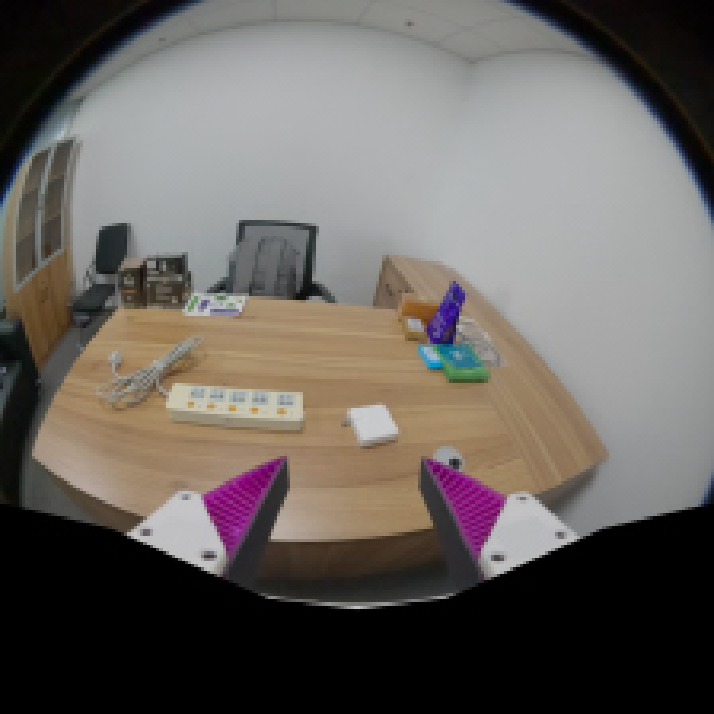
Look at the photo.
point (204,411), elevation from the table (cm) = 3.3
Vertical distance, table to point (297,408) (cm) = 3.4
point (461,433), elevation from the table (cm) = 0.0
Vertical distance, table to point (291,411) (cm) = 3.4
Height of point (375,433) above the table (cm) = 2.7
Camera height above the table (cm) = 41.7
